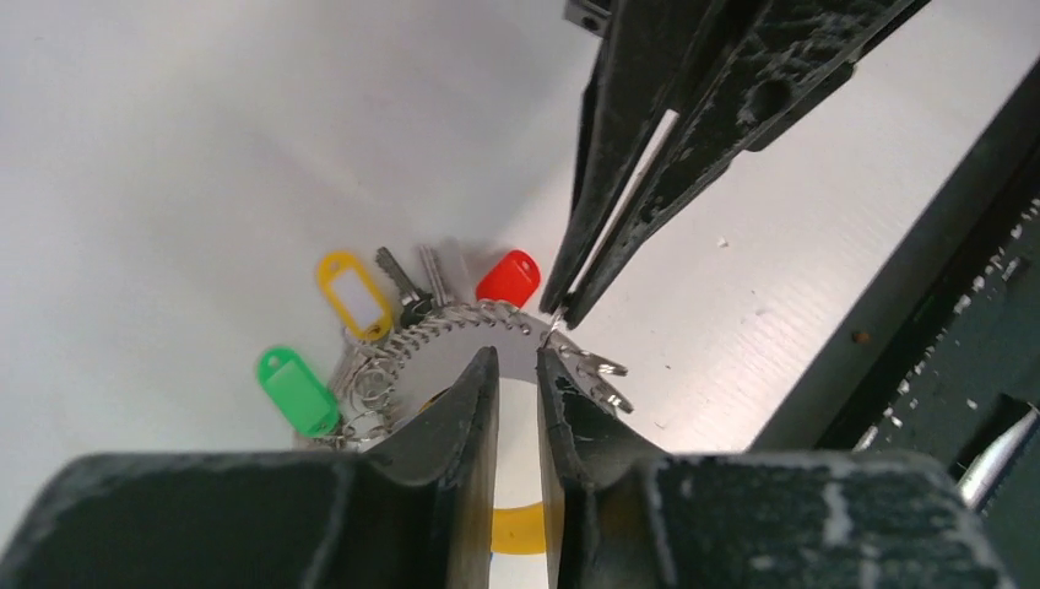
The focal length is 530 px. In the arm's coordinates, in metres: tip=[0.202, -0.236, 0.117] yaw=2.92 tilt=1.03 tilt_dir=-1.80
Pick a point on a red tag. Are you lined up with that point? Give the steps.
Red tag: pixel (510, 281)
Going straight down, the gripper lands at: (516, 367)
Error right in the image ≈ -0.002 m
Error up in the image ≈ 0.042 m
Image right, in the arm's axes = (cos(yaw), sin(yaw)) = (cos(2.92), sin(2.92)) = (-0.976, 0.220)
Image up, in the arm's axes = (-sin(yaw), cos(yaw)) = (-0.220, -0.976)
Move = error right × image right + error up × image up = -0.002 × (-0.976, 0.220) + 0.042 × (-0.220, -0.976) = (-0.007, -0.041) m
Goal = tip + move = (0.202, -0.236) + (-0.007, -0.041) = (0.195, -0.277) m
Distance to move = √((-0.007)² + (-0.041)²) = 0.042 m
Lined up (within 0.02 m)? 0.042 ≥ 0.02, so no
